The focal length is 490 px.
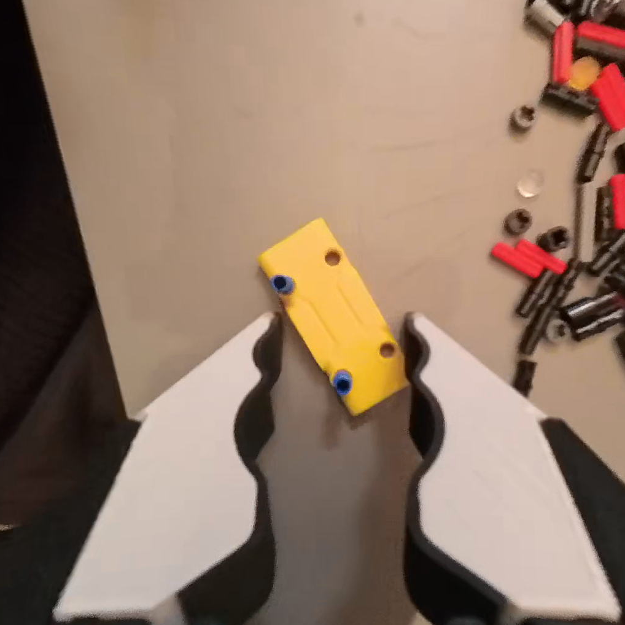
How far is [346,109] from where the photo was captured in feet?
0.513

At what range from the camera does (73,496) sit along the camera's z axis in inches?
3.06

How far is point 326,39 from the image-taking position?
157 mm

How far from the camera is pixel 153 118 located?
0.524 feet

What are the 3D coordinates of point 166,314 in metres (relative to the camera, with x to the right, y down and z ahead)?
(-0.045, 0.002, 0.159)

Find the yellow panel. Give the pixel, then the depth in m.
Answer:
(334, 333), 0.150 m

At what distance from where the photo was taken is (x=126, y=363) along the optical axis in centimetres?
15.9

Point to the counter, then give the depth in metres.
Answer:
(267, 65), 0.158 metres

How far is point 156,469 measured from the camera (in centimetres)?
8.2

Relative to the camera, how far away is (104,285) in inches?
6.31

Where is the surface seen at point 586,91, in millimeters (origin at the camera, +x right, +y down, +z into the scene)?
(82, -64, 151)

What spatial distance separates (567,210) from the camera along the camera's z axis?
0.152 metres
